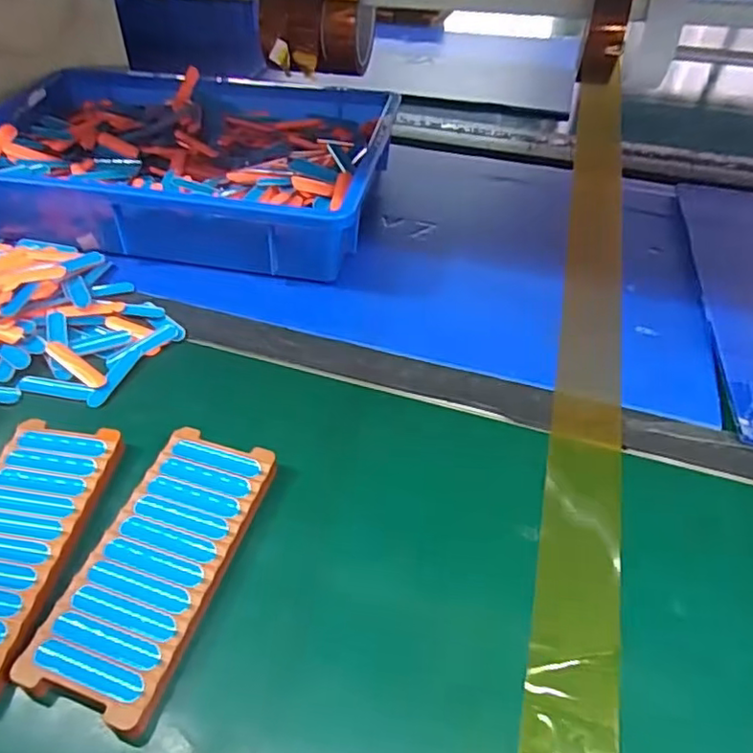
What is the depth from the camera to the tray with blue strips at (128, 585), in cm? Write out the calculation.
Edges: (264, 448), (120, 737)
Actual span parallel to the image plane ≈ 19.1 cm
Span in pixels = sqrt((264 - 120)^2 + (737 - 448)^2) = 323 px
Focal length ≈ 610 px
Depth = focal length * actual span / span in pixels = 610 * 19.1 / 323 = 36.1 cm
